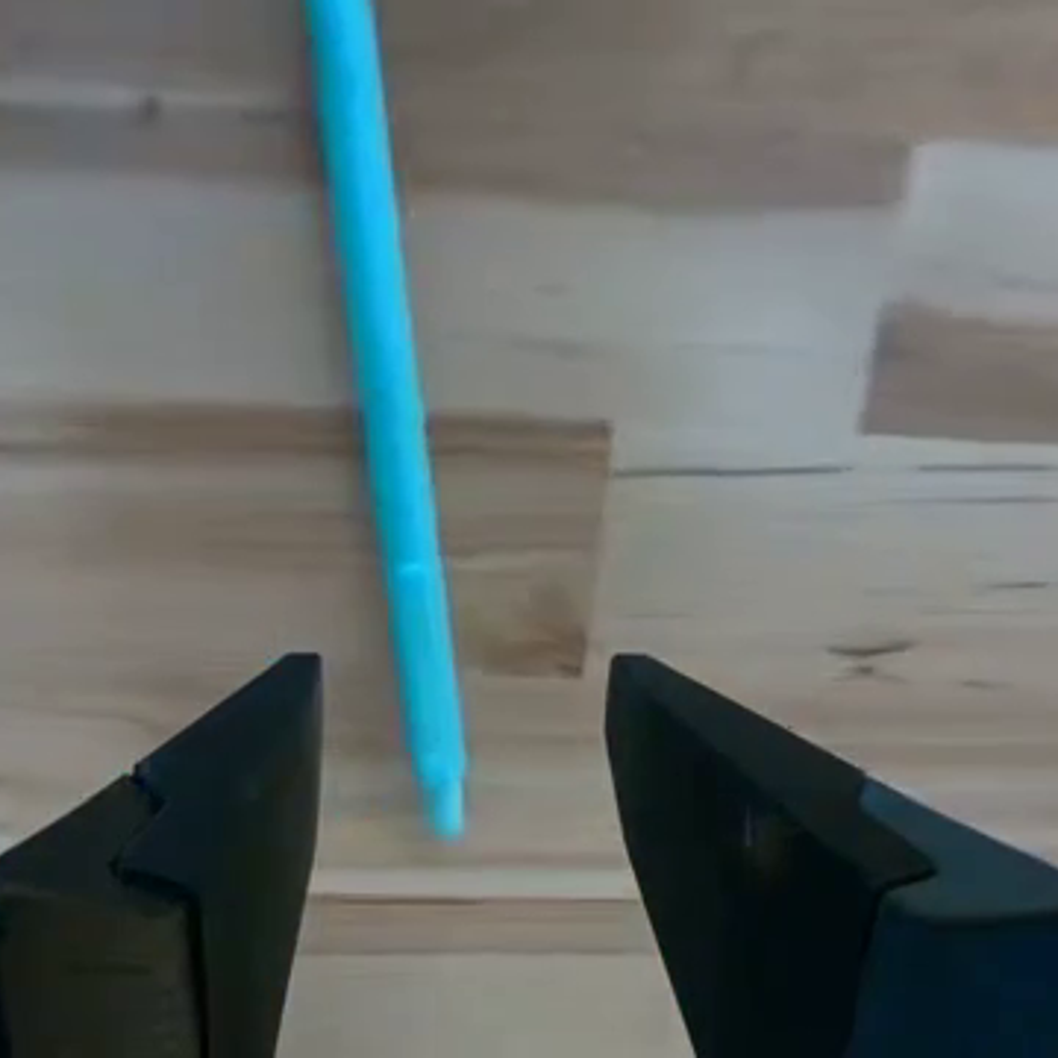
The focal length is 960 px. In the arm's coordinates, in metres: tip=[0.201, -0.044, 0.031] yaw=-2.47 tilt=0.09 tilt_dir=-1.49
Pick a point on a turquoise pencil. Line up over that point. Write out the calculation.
Turquoise pencil: at (386, 383)
Going straight down, the gripper lands at: (445, 581)
Gap right in the picture ≈ -0.009 m
Gap up in the picture ≈ 0.032 m
Picture right, in the arm's axes = (cos(yaw), sin(yaw)) = (cos(-2.47), sin(-2.47)) = (-0.783, -0.622)
Picture up, in the arm's axes = (-sin(yaw), cos(yaw)) = (0.622, -0.783)
Move = gap right × picture right + gap up × picture up = -0.009 × (-0.783, -0.622) + 0.032 × (0.622, -0.783) = (0.027, -0.019) m
Target = tip + move = (0.201, -0.044) + (0.027, -0.019) = (0.228, -0.063) m
Length of the move = √(0.027² + (-0.019)²) = 0.033 m
Already lined up (within 0.02 m)? 0.033 ≥ 0.02, so no
